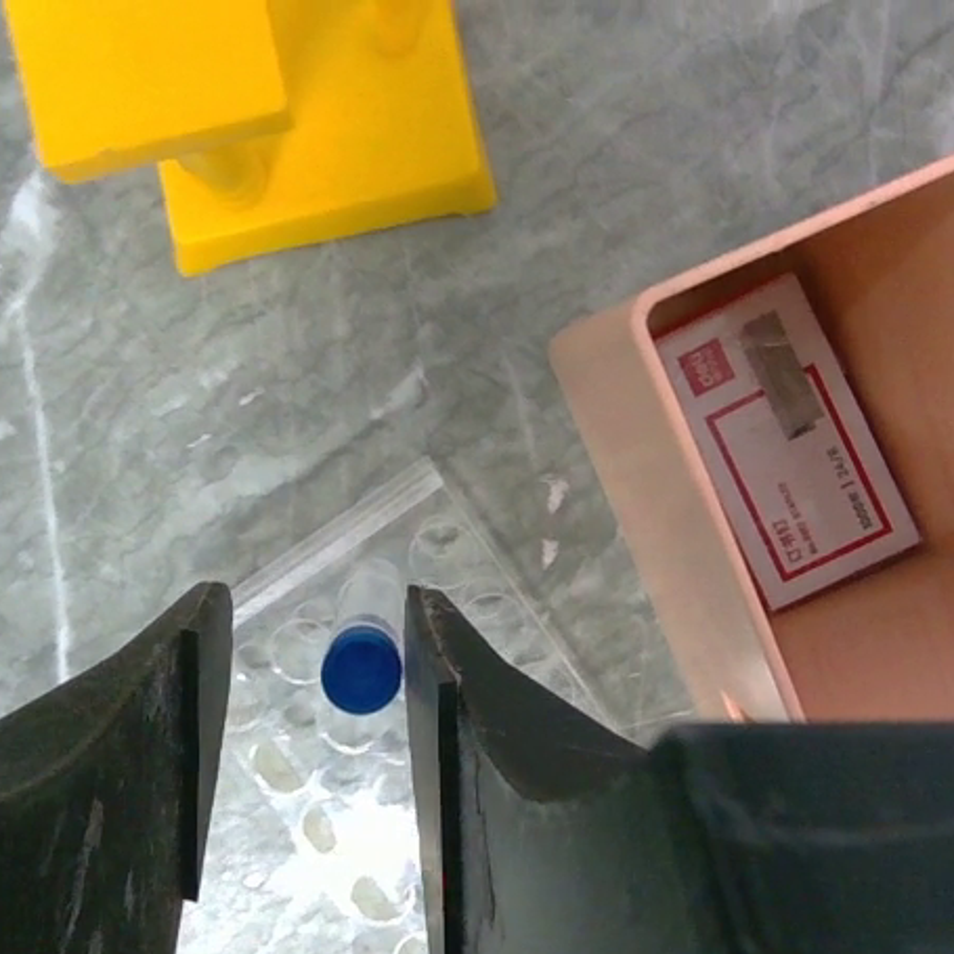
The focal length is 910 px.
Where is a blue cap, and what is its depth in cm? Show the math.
Position in the image: (359, 671)
Opposite edges: (361, 625), (361, 713)
Size in pixels = 713 - 625 = 88 px
True size ~ 1.4 cm
Depth = focal length * true size / size in pixels = 910 * 1.4 / 88 = 14.5 cm
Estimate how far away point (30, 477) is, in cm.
23.5
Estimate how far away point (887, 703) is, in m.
0.158
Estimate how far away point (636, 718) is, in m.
0.232
